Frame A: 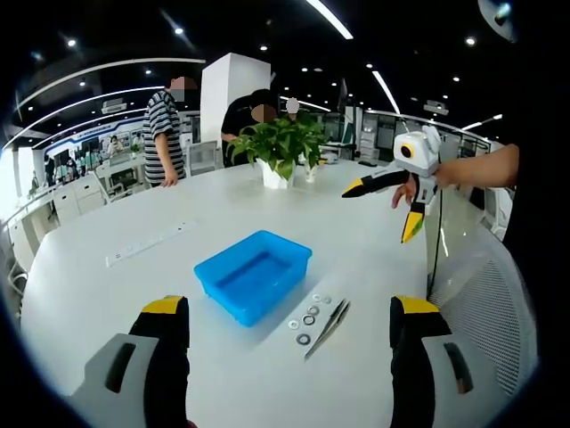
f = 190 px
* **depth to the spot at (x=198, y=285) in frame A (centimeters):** 29.1
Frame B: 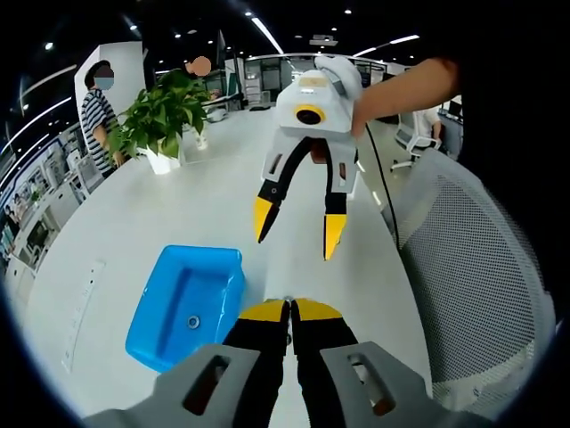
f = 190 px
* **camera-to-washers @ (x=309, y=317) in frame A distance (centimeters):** 24.7
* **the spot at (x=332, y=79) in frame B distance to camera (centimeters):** 13.5
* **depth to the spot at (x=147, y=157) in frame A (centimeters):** 89.8
